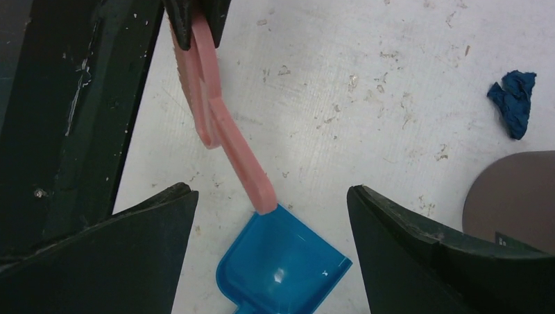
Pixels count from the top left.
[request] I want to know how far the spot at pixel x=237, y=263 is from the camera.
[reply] 346 mm
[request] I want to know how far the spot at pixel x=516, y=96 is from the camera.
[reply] 341 mm
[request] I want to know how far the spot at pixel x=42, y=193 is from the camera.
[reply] 331 mm
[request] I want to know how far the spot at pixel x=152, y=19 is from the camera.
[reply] 333 mm
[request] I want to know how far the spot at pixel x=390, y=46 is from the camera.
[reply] 344 mm
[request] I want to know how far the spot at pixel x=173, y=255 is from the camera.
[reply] 119 mm
